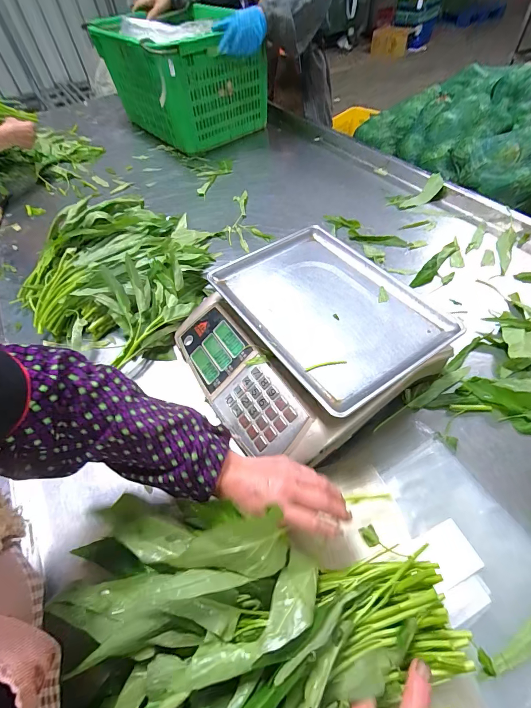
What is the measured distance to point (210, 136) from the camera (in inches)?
43.63

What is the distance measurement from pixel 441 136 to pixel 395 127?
0.276 metres

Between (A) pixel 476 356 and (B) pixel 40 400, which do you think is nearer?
(B) pixel 40 400

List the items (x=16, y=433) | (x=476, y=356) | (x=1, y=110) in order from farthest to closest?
(x=1, y=110) > (x=476, y=356) > (x=16, y=433)

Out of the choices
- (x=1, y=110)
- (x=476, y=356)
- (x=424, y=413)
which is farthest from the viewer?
(x=1, y=110)

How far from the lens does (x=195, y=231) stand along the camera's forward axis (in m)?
0.807

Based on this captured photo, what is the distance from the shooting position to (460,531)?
0.410m

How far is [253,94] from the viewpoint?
117.4 cm

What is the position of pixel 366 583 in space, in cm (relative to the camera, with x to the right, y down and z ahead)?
(10.6, 24.0, 34.7)

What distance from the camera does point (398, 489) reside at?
443mm

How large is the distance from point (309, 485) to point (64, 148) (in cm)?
137.0

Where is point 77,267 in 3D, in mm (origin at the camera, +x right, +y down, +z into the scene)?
(-371, -171, 656)

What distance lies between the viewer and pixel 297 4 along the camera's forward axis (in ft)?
3.468

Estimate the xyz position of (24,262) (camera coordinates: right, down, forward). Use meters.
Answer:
(-0.583, -0.221, 0.807)

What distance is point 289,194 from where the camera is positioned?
37.21 inches

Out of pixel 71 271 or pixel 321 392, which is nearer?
pixel 321 392

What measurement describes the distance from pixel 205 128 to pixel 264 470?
112.7 cm

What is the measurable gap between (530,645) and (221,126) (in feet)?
4.546

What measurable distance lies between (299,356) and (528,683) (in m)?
0.406

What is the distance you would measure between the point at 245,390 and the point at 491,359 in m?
0.420

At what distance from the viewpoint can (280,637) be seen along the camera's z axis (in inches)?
11.79

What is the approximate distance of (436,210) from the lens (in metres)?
0.835

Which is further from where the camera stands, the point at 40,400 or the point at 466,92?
the point at 466,92
